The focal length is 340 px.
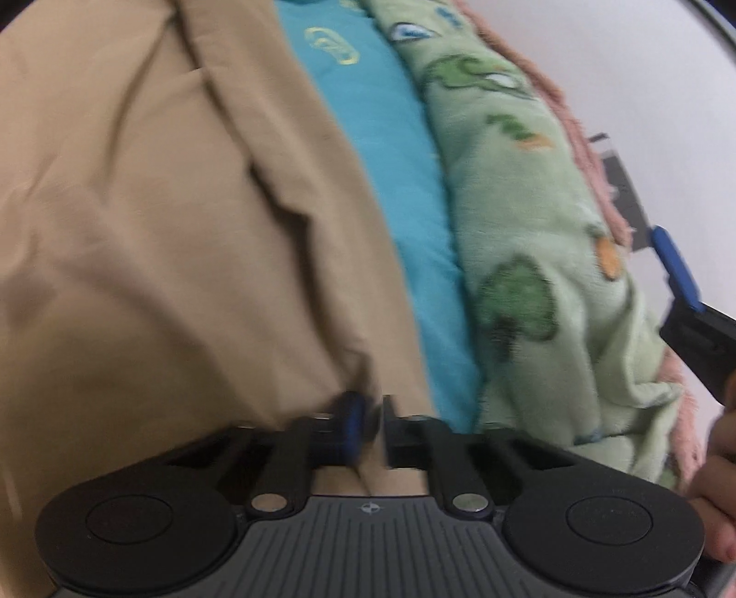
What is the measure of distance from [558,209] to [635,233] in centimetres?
41.2

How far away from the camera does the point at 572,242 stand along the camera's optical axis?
0.836ft

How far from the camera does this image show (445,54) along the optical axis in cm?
36.0

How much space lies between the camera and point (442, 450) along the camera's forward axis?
0.274 feet

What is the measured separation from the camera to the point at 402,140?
32.1cm

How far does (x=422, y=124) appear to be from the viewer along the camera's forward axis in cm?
36.7

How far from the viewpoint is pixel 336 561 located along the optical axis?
4.6 cm

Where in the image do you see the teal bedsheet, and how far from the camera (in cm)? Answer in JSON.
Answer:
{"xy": [400, 175], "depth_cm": 29.4}

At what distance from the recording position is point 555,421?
0.799ft

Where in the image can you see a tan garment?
(152,239)

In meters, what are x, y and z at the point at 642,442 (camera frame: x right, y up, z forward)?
(0.263, -0.117, 0.242)

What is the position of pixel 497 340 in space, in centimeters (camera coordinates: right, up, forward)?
(10.1, -1.5, 26.6)

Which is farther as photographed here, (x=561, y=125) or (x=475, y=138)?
(x=561, y=125)

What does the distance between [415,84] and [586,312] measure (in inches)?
14.75

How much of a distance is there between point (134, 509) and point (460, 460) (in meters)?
0.075

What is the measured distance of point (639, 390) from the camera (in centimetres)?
23.4

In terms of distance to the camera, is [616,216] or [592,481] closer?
[592,481]

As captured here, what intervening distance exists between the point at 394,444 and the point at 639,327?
0.290 meters

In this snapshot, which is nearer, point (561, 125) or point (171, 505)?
point (171, 505)
